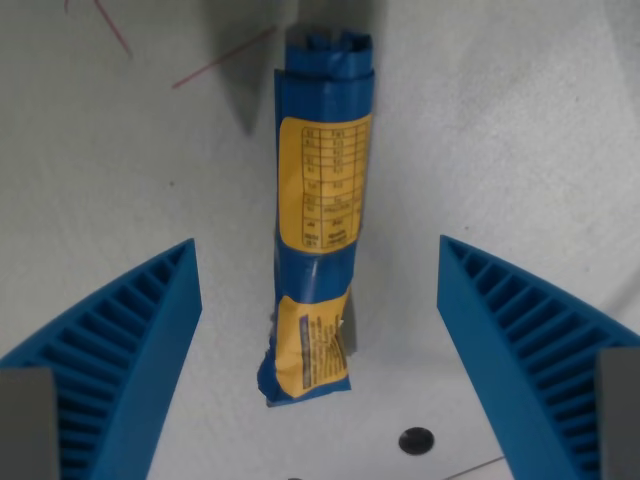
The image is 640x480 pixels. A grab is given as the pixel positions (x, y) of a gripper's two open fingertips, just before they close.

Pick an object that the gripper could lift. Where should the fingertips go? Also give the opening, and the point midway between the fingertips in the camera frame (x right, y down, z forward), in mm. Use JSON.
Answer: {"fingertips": [[250, 228], [379, 229]], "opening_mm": 53, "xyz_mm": [-3, -7, 247]}

